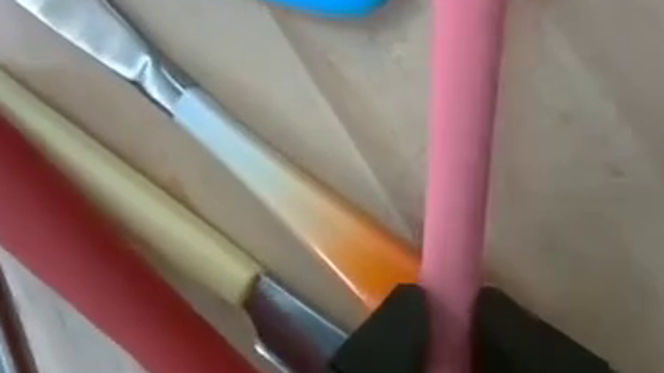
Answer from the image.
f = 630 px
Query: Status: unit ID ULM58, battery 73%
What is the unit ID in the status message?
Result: The unit ID is ULM58.
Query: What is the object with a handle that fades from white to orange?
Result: It is a metal utensil that looks like a table knife.
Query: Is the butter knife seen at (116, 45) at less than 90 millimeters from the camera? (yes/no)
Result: No
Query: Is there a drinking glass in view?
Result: No, there is no drinking glass in view.
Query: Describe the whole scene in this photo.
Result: Several long utensils or handles in different colors lie close together on a pale, wood-like surface. A pink rod-like handle stretches down to the dark gripper tips at the bottom, and part of a blue object shows at the top edge.
